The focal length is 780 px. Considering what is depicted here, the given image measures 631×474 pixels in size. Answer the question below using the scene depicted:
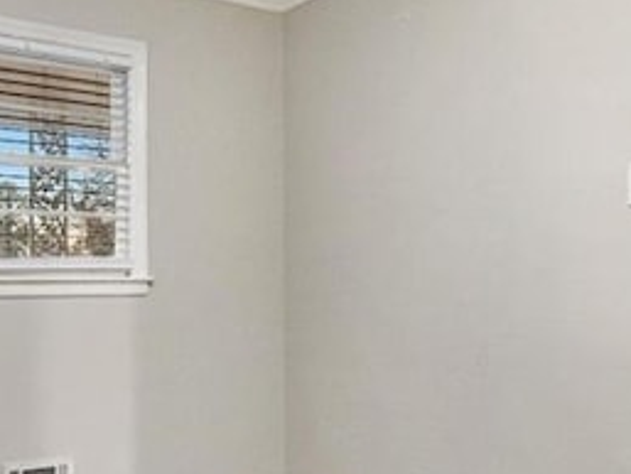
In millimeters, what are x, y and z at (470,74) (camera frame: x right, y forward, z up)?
(532, 3031, 571)

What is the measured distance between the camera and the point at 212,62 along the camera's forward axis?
3.64m

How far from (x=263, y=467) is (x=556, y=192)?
186cm

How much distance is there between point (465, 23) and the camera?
3058 millimetres

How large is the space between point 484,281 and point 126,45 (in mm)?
1758

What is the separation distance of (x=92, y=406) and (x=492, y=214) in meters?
1.73

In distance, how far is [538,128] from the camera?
2.80 metres

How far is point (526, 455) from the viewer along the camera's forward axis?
2.75 m

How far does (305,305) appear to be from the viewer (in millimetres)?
3686

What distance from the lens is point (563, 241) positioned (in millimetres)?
2704

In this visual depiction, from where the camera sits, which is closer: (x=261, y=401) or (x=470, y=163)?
(x=470, y=163)

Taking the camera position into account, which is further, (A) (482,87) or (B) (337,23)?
(B) (337,23)

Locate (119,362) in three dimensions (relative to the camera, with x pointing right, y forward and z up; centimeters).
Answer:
(-84, 321, -53)

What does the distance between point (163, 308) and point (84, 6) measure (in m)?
1.31

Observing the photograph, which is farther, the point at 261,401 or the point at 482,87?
the point at 261,401

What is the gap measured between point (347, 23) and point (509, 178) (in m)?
1.13

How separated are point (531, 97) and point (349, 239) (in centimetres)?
98

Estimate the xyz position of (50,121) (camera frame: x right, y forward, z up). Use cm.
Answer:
(-110, 316, 48)

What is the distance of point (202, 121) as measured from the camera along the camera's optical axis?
3584mm

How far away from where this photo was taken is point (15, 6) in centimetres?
302

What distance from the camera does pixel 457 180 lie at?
3.04 meters
